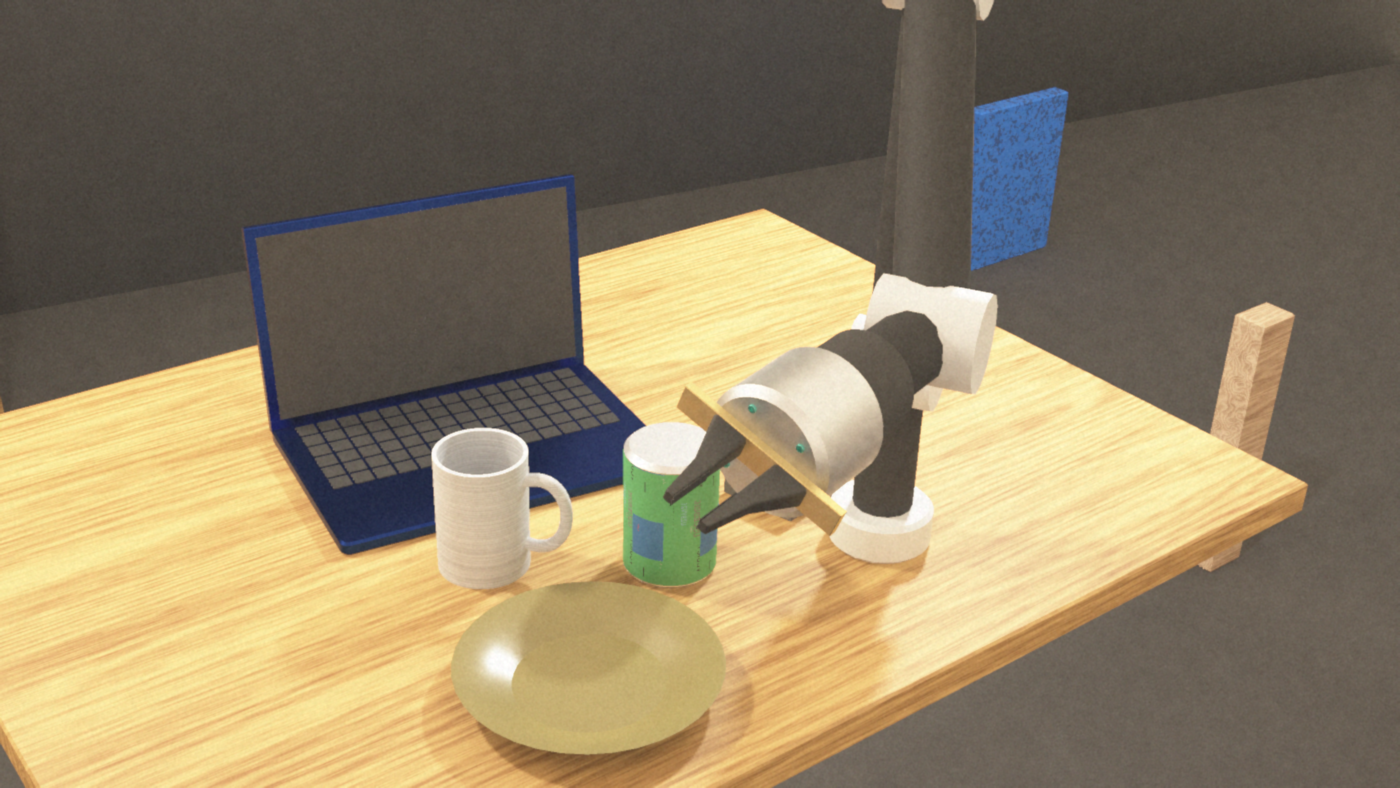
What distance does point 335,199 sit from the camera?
3714 millimetres

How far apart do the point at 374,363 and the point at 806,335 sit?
0.446 metres

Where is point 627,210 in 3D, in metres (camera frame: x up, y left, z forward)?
(0.463, 0.183, 4.067)

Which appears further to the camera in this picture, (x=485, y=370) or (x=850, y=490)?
(x=485, y=370)

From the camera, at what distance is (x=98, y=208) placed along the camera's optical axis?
11.324 ft

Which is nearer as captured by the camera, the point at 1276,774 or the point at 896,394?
the point at 896,394

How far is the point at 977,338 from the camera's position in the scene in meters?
0.955

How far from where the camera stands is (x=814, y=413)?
33.47 inches

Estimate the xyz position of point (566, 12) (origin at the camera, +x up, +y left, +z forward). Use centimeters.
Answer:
(89.8, 31.4, 379.8)

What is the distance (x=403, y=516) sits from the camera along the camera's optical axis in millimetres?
1301

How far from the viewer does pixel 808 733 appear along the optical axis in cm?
110.3

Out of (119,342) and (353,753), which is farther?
(119,342)

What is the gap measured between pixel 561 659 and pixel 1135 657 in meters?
1.594

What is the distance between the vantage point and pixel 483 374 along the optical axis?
149.5 cm

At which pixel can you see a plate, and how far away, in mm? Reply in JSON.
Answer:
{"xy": [588, 667], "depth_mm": 1152}

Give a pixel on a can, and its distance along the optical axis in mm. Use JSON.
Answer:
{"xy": [657, 525], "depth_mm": 1215}

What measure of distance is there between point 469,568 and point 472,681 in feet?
0.434

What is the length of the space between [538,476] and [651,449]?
3.45 inches

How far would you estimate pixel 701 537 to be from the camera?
1.229 metres
